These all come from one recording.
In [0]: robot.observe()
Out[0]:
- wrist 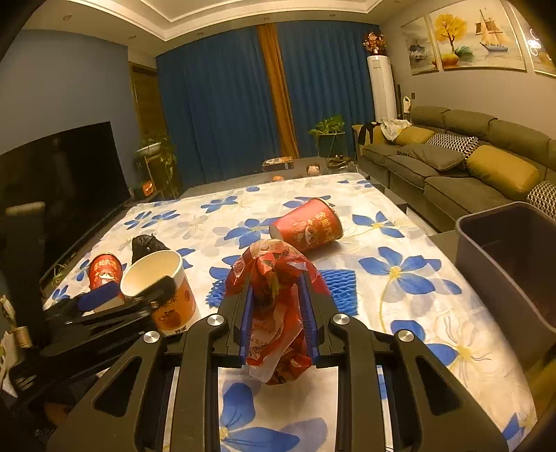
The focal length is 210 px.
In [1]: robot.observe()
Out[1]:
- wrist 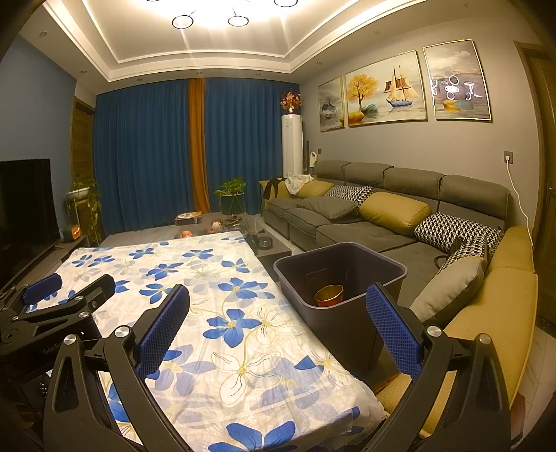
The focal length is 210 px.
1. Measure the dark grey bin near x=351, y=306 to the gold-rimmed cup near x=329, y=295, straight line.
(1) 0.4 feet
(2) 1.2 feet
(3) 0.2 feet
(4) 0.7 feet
4
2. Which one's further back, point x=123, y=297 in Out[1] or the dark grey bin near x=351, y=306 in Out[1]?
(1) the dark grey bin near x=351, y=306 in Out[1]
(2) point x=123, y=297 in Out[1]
2
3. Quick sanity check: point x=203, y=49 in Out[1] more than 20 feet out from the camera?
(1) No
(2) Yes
1
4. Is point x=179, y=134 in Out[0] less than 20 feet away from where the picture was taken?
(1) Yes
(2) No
1
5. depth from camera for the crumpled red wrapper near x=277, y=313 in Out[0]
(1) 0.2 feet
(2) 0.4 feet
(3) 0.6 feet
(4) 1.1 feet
2
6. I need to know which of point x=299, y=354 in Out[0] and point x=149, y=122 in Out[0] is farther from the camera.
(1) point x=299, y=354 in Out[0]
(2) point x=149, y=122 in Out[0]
2
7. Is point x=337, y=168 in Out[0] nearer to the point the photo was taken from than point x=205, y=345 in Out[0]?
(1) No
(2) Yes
1
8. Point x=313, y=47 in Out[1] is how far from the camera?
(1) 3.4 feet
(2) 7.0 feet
2
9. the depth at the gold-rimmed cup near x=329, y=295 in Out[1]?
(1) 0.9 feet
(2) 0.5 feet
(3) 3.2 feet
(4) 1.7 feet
4
